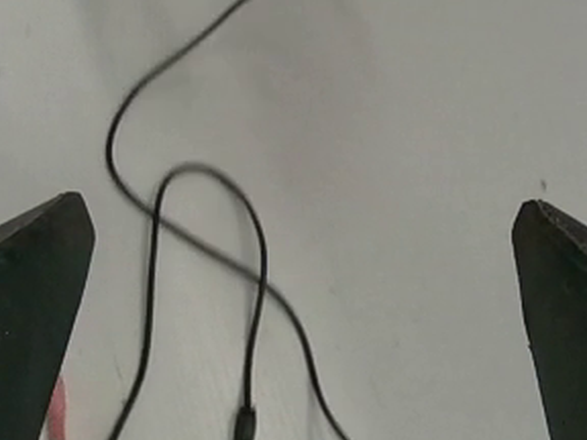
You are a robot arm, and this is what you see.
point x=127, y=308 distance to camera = 0.410 m.
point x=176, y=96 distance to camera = 0.466 m.
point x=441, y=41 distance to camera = 0.576 m.
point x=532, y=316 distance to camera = 0.141 m.
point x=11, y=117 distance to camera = 0.420 m.
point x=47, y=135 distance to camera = 0.424 m.
